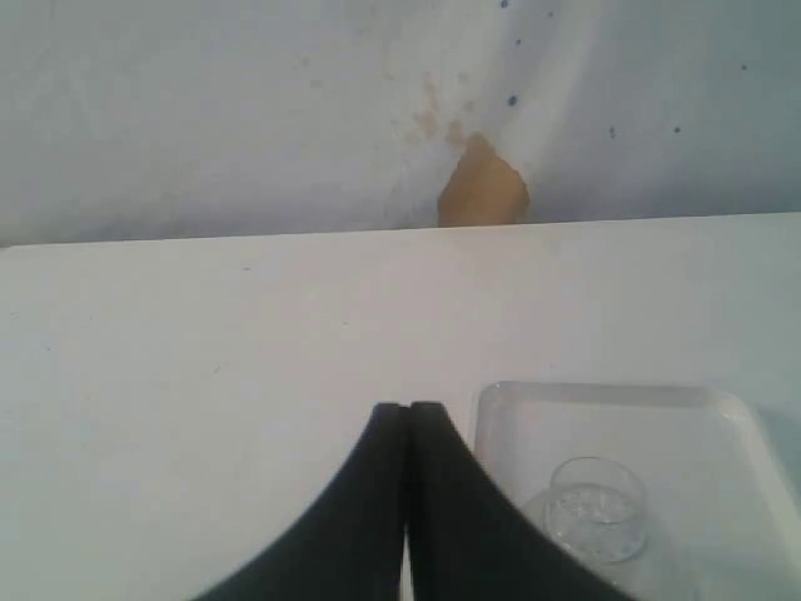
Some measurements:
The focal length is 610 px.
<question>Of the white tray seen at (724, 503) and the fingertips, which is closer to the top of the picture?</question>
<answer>the fingertips</answer>
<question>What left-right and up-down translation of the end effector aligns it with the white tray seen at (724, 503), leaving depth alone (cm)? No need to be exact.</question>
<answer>right 18, then down 16</answer>
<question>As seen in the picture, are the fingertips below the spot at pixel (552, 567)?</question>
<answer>no</answer>
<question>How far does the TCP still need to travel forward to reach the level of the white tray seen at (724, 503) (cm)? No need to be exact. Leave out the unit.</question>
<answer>17</answer>
